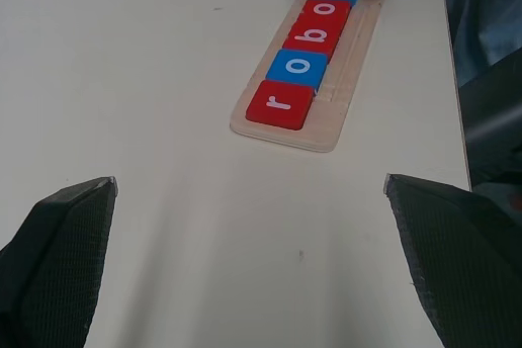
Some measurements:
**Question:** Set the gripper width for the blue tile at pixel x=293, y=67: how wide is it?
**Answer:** 3.0 cm

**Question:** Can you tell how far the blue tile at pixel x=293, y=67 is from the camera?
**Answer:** 22.7 cm

